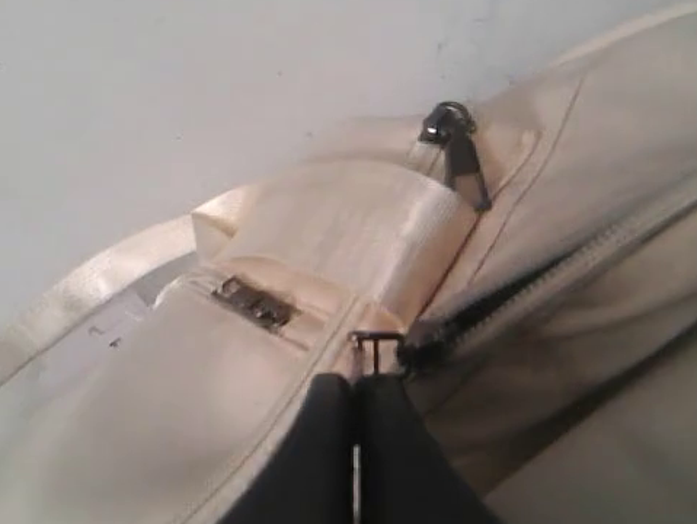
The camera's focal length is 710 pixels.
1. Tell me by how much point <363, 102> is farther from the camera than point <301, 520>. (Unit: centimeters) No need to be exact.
33 cm
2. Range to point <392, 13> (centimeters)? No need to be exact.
44 cm
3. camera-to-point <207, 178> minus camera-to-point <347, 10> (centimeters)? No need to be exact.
-7 cm
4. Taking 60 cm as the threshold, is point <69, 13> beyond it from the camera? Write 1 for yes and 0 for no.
0
